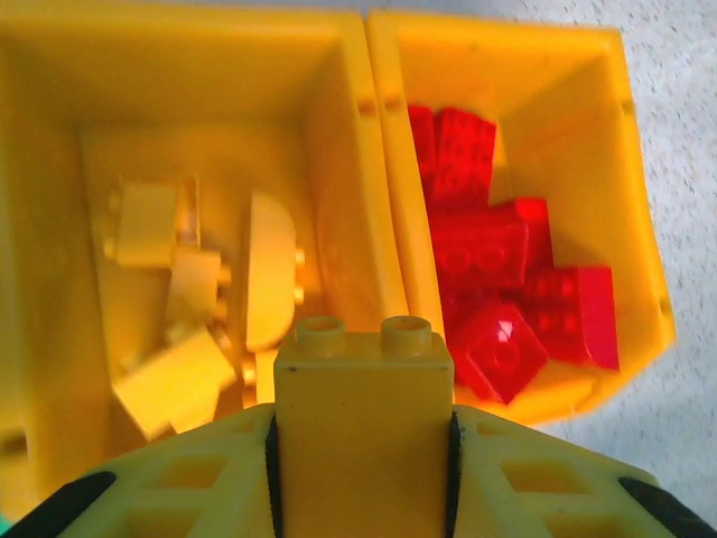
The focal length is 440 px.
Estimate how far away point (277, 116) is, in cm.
20.1
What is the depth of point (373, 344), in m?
0.084
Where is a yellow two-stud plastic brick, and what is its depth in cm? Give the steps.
Position in the image: (362, 404)
Endpoints: (275, 427), (456, 427)
Size in the image = 456 - 275 = 181 px
Real size ~ 3.2 cm
Depth = focal length * real size / size in the image = 440 * 3.2 / 181 = 7.8 cm
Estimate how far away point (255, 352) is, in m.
0.176
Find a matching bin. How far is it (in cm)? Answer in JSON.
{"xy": [644, 224], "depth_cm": 18.7}
